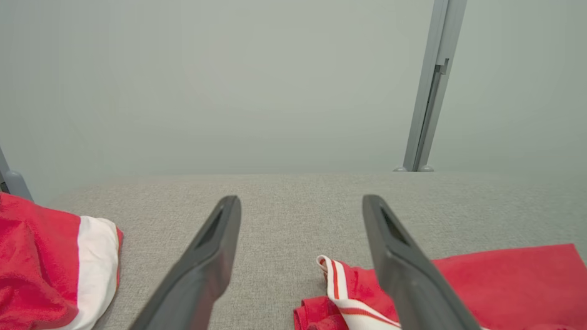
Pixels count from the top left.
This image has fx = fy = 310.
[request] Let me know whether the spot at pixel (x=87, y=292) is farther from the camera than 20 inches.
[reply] No
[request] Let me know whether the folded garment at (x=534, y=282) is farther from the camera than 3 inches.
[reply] Yes
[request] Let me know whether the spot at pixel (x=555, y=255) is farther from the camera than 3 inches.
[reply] Yes
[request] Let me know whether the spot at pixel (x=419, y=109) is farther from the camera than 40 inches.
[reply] No
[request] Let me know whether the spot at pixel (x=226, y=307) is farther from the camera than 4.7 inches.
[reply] Yes
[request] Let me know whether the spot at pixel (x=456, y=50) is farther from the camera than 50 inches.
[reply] No
